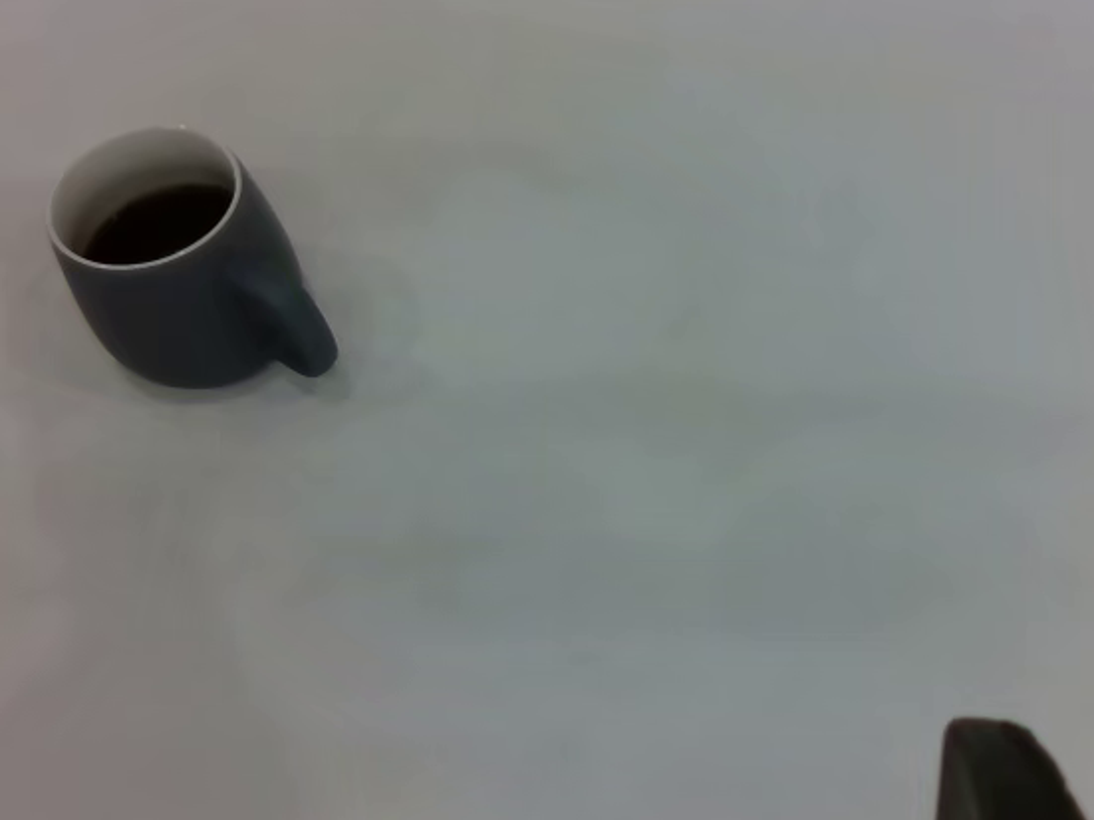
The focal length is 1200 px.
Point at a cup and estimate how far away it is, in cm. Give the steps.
Position in the image: (205, 288)
Edge pixels: (120, 137), (233, 380)
Size in pixels = √((233 − 120)² + (380 − 137)²) = 268 px
Actual size ≈ 11.4 cm
Distance from the camera = focal length × actual size ÷ size in pixels = 1200 × 11.4 ÷ 268 = 51.0 cm
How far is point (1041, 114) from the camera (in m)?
0.66
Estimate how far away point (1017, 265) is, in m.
0.60
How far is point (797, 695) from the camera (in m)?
0.49
